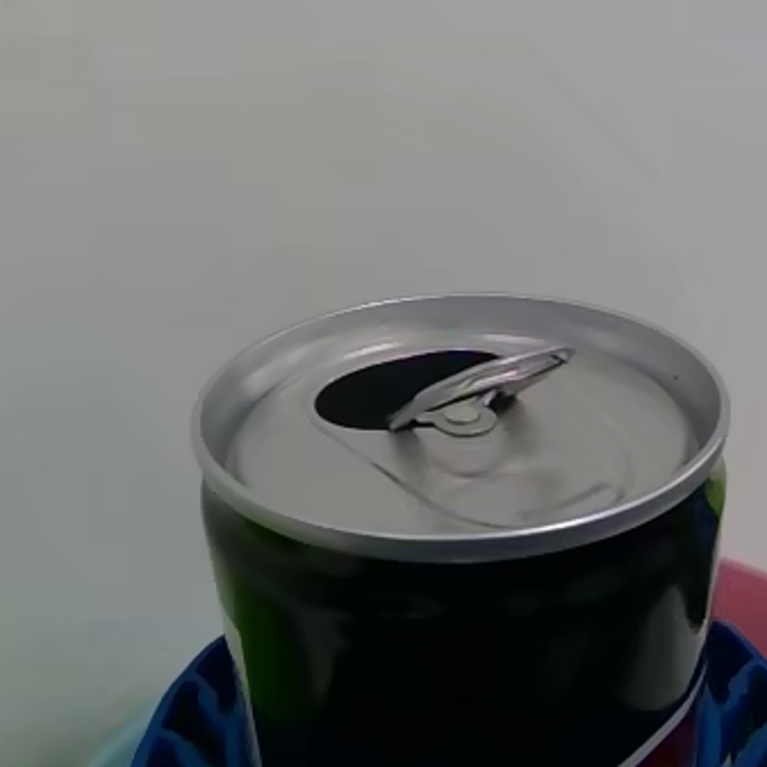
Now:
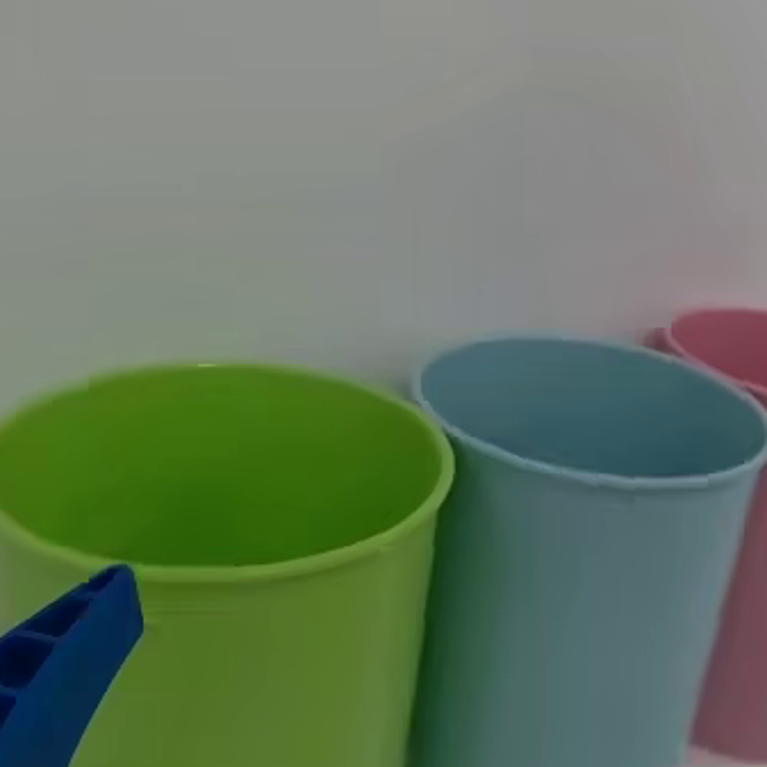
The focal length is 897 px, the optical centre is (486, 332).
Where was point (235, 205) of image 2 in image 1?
out of view
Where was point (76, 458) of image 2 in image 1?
out of view
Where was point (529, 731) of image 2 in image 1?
out of view
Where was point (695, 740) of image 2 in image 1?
out of view
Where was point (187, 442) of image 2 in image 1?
out of view
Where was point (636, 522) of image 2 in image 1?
out of view
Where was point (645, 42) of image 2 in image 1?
[469, 210]
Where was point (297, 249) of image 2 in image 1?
out of view
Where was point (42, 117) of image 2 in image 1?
out of view
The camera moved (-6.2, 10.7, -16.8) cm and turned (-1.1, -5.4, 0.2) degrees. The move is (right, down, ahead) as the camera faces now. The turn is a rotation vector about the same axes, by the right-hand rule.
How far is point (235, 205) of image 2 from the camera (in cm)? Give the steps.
In image 1: out of view, so can't triangulate
Depth ≈ 39.2 cm
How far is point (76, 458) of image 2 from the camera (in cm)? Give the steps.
In image 1: out of view, so can't triangulate
Depth ≈ 35.9 cm
